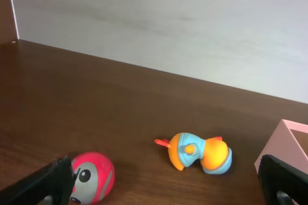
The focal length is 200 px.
### How far forward is the container at (x=287, y=146), measured from the fingertips along where the gripper points (centimetres)? Format: JSON
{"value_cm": 14.4}

### Right or left: which way to slide the gripper toward the red ball at (x=93, y=176)? Format: JSON
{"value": "left"}

### how far is the duck toy at (x=197, y=153) in front of gripper along the direction its pointing
(in centimetres) Format: JSON
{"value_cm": 15.0}

### How much reach is still needed along the approach axis to get level with the red ball at (x=93, y=176) (centimetres)? Format: JSON
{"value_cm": 7.9}

### In the wrist camera, up or down from the end effector centerline, how far is the red ball at (x=93, y=176) (centimetres)? Format: JSON Positive means up.
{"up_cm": -9.7}

### What lateral offset do the fingertips have to make up to be aligned with the duck toy at (x=197, y=153) (centimetres)? Format: JSON Count right as positive.
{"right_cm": 4.4}

### By how much, and which way, is the container at (x=287, y=146) off to the side of the gripper (centimetres)? Format: JSON Positive means right.
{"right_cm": 16.9}

